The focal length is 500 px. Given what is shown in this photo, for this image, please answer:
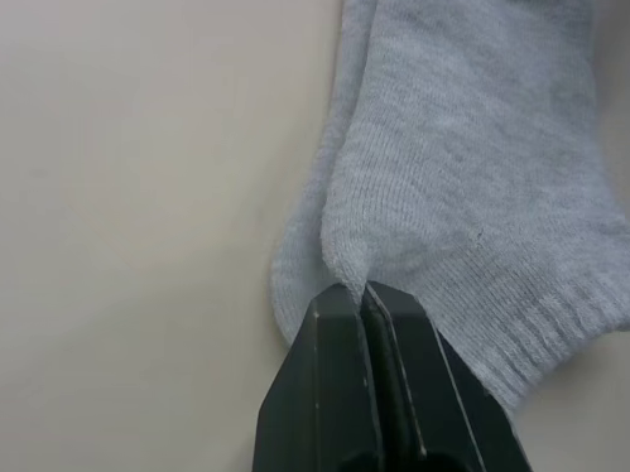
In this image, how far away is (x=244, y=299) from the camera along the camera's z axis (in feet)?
0.341

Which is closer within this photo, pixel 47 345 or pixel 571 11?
pixel 47 345

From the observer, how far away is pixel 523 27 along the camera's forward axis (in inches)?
6.15

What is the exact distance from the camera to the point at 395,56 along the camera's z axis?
12.8 centimetres

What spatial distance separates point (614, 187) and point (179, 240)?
12.8cm

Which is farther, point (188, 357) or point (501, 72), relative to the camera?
point (501, 72)

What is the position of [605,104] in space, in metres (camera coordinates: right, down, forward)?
(0.095, -0.043, 0.165)

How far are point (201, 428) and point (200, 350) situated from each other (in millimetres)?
15

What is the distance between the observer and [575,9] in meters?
0.166

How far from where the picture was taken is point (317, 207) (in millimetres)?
111

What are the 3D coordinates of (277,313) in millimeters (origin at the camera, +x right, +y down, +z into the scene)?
(-8, 16, 103)

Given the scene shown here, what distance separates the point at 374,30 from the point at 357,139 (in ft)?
0.121

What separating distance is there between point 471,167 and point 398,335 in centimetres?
6.6

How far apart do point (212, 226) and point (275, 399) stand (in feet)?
0.170

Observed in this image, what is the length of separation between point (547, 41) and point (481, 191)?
7.1 cm

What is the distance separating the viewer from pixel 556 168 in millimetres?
135

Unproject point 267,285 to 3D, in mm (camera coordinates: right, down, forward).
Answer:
(-10, 11, 106)

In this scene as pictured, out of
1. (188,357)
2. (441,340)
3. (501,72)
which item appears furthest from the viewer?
(501,72)

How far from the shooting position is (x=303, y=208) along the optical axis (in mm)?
113

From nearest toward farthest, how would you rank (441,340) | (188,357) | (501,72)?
1. (441,340)
2. (188,357)
3. (501,72)

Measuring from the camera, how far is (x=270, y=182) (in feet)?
0.377

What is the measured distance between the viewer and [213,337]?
0.330 feet

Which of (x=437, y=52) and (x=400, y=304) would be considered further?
(x=437, y=52)
